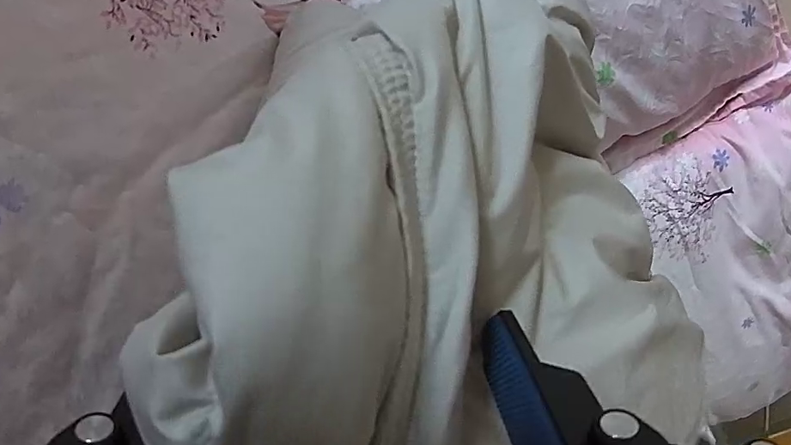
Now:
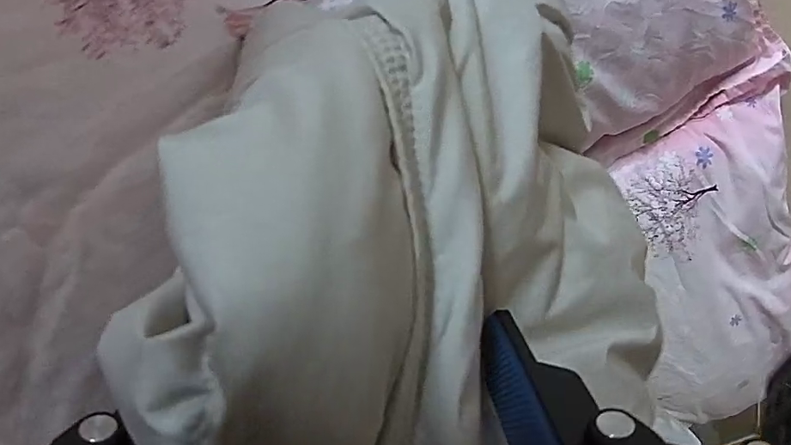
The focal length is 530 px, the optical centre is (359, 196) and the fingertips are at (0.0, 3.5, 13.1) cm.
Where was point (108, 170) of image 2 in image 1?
[154, 160]
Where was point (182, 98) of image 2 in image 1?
[223, 91]
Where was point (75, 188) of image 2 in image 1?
[123, 176]
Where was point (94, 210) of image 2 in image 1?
[141, 198]
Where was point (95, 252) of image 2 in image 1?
[143, 240]
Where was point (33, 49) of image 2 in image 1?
[80, 39]
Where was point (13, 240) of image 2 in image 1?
[64, 225]
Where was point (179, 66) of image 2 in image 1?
[219, 60]
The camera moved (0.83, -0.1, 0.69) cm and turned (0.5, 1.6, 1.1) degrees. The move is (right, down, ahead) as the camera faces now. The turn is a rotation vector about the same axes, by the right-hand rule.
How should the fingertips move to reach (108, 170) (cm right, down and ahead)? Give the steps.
Same point in image 1: (154, 160)
Lens distortion: too large to triangulate
Depth by eye ≈ 15.1 cm
Right of the camera ≈ -7.8 cm
Down from the camera ≈ -0.8 cm
Offset = (right, down, depth) - fingertips = (-7.8, -0.8, 15.1) - (0.0, 3.5, 13.1) = (-7.8, -4.3, 2.0) cm
Between the fingers? no
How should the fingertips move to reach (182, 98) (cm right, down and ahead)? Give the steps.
Same point in image 1: (223, 91)
Lens distortion: too large to triangulate
Depth by eye ≈ 19.1 cm
Right of the camera ≈ -6.7 cm
Down from the camera ≈ -3.7 cm
Offset = (right, down, depth) - fingertips = (-6.7, -3.7, 19.1) - (0.0, 3.5, 13.1) = (-6.7, -7.2, 6.0) cm
Between the fingers? no
